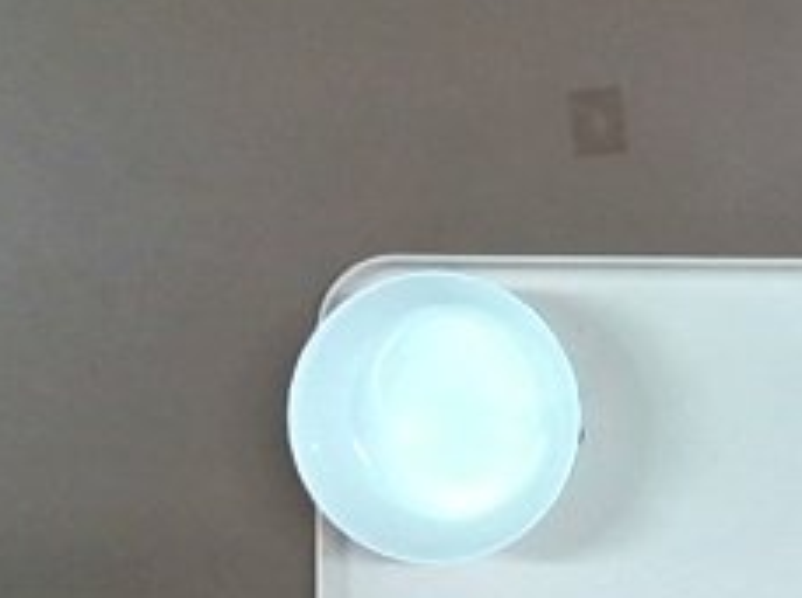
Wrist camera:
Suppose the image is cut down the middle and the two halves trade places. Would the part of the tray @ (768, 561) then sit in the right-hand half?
No.

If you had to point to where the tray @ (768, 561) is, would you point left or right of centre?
Right.

